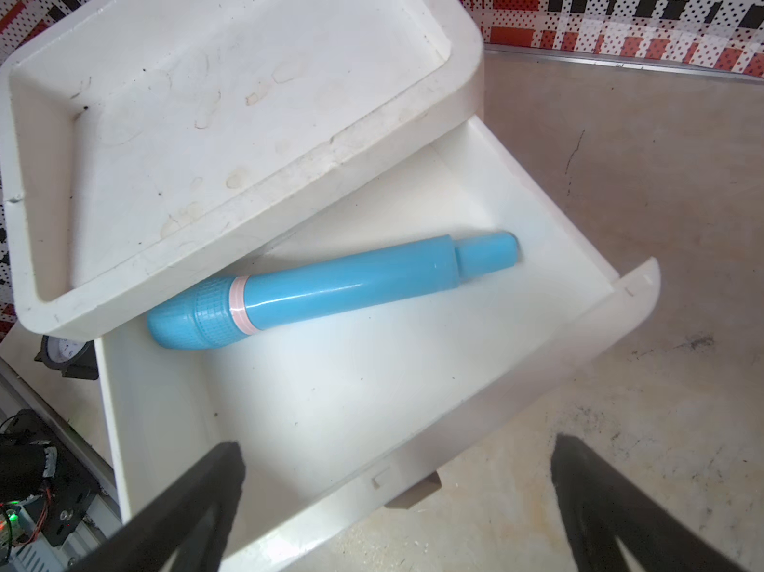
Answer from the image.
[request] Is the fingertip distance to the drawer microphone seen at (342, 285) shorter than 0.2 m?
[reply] yes
